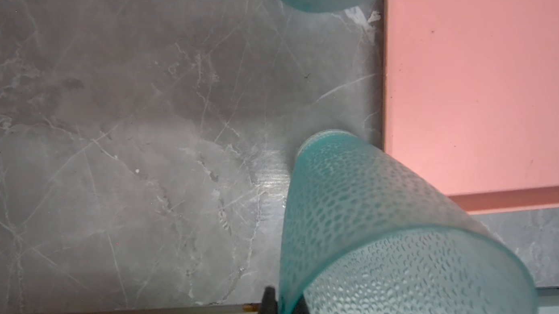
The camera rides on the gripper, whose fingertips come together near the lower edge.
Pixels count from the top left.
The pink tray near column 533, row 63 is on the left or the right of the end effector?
Right.
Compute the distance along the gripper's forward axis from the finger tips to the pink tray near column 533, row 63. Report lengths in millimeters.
Roughly 111 mm.
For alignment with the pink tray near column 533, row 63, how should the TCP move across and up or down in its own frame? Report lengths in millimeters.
Right by 155 mm and up by 56 mm.
